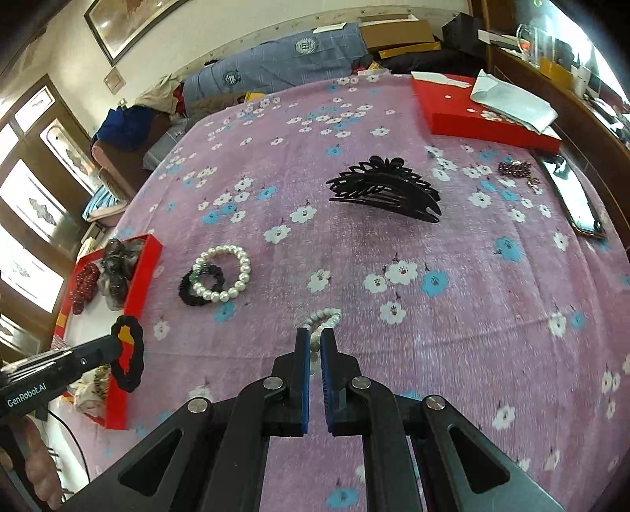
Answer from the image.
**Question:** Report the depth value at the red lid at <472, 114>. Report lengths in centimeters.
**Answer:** 22.4

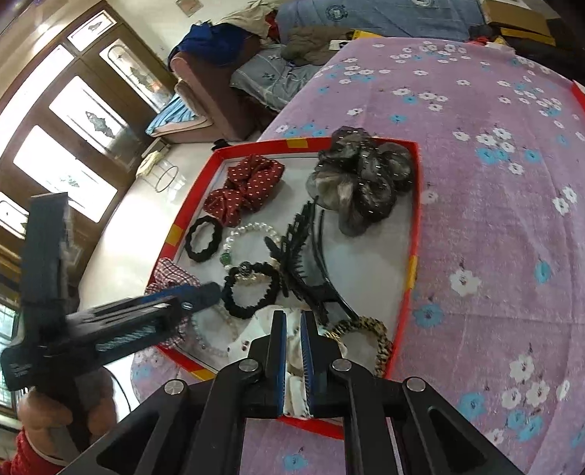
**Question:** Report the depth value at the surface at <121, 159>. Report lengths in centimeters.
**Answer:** 251.6

